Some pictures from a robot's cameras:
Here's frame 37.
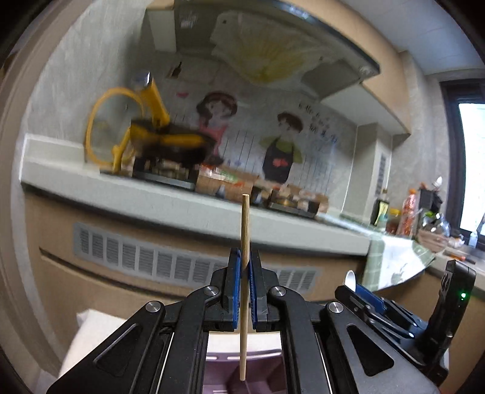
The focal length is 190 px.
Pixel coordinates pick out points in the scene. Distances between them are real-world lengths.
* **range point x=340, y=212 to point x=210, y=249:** 1046 millimetres
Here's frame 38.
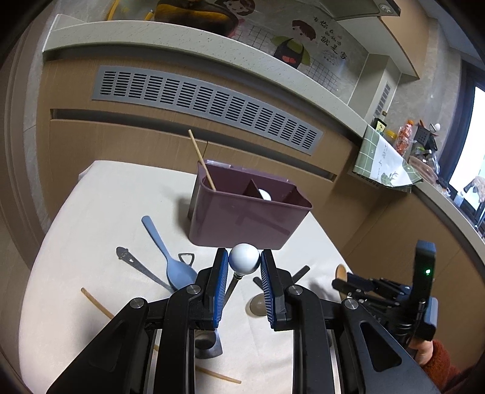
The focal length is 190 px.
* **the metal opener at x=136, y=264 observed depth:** 208 millimetres
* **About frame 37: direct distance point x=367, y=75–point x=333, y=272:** 830 millimetres
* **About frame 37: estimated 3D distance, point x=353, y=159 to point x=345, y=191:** 232 millimetres
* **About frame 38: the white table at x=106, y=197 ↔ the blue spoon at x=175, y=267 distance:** 187 millimetres
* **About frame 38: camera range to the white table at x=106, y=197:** 269 millimetres
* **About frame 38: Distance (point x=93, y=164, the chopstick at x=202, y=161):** 291 millimetres
